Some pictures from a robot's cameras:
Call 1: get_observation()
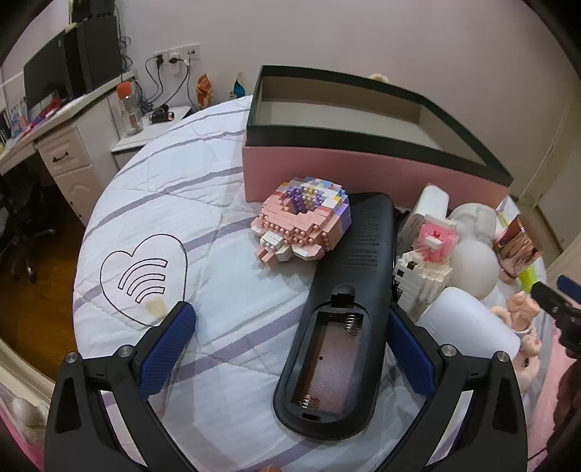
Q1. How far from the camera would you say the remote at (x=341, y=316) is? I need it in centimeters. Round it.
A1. 10

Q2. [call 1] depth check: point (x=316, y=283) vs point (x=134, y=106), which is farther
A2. point (x=134, y=106)

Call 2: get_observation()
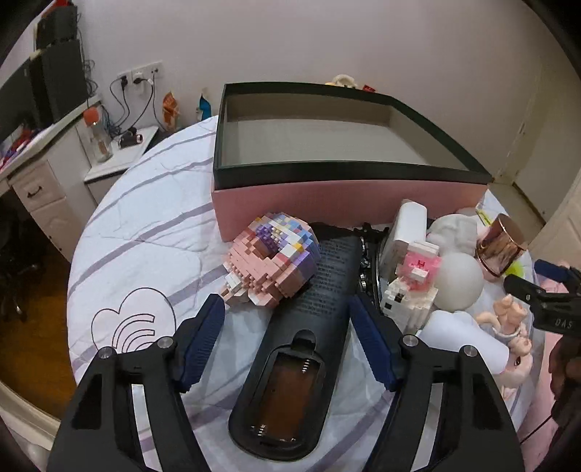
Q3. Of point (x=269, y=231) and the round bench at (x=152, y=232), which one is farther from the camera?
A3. round bench at (x=152, y=232)

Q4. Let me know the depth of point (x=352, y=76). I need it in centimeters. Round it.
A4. 95

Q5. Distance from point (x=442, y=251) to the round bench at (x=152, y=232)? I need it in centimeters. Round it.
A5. 21

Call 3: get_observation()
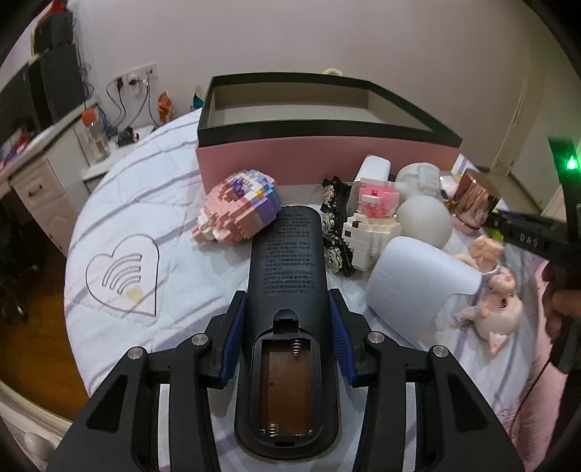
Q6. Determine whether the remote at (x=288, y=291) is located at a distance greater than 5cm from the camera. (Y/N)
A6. Y.

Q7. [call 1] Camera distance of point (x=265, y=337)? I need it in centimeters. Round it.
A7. 10

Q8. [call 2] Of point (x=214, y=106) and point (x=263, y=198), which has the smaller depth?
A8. point (x=263, y=198)

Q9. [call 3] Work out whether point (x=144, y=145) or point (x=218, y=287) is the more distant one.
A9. point (x=144, y=145)

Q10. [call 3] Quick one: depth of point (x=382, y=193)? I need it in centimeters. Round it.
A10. 12

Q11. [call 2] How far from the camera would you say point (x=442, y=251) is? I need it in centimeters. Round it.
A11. 13

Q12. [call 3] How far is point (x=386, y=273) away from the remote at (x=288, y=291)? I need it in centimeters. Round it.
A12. 5

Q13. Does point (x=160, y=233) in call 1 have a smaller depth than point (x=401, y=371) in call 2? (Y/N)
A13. N.

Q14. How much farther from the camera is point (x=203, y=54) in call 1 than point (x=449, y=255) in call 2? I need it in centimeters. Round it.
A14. 63

